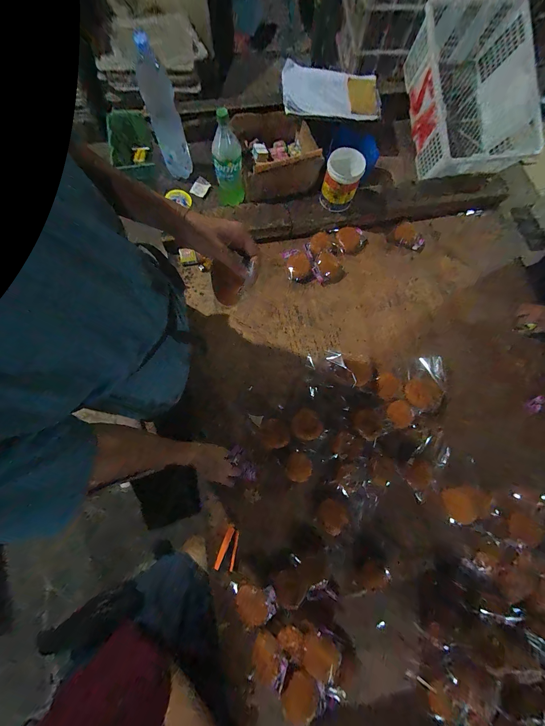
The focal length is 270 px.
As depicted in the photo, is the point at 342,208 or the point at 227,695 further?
the point at 342,208

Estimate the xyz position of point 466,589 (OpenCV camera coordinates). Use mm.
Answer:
(479, 559, 658)

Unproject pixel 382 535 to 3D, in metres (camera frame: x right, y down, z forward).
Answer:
(0.291, 0.456, 0.702)

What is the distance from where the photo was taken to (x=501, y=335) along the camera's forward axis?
0.877m

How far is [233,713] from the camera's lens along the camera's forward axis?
58.4 cm

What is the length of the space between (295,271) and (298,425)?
19.40 inches

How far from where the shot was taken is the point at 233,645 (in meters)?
0.685

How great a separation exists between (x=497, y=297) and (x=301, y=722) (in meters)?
1.283

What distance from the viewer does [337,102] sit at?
0.900m

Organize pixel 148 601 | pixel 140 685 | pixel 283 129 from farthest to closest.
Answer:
pixel 283 129 → pixel 148 601 → pixel 140 685

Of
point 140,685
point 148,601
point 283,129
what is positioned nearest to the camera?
point 140,685

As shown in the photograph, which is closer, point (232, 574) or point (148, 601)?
point (232, 574)

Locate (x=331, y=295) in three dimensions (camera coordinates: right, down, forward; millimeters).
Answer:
(195, -223, 879)

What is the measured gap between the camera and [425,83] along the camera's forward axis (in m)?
0.849

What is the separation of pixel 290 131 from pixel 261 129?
0.102 m

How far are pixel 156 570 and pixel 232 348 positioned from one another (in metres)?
0.737

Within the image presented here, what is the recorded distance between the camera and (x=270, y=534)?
70.0 centimetres

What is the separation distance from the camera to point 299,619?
25.09 inches

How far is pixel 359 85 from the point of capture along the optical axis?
3.158 ft

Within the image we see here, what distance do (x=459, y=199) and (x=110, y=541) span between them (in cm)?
170.6

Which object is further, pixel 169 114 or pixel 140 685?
pixel 169 114

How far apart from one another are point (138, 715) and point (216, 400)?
0.648 metres

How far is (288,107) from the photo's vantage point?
0.875 m
